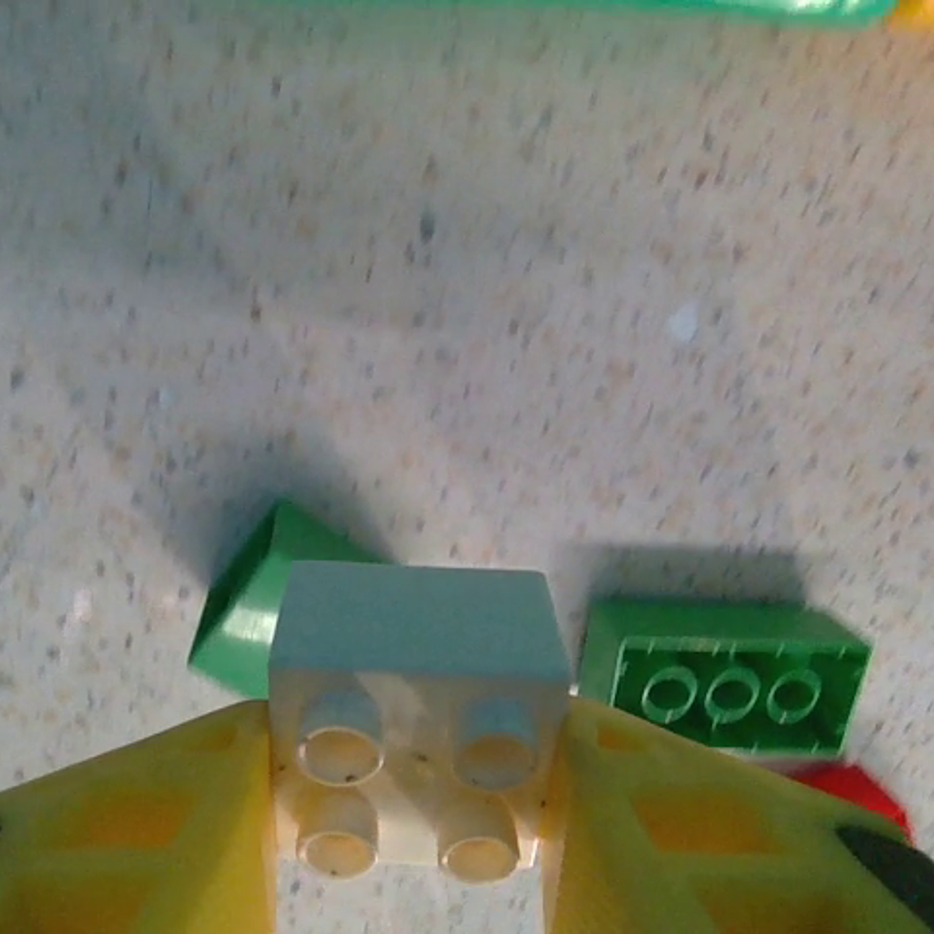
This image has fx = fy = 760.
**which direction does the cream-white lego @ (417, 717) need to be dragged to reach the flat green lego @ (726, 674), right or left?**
Right.

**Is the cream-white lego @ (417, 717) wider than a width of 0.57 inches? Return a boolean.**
True

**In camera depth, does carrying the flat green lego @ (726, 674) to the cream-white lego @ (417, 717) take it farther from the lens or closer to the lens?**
Closer.

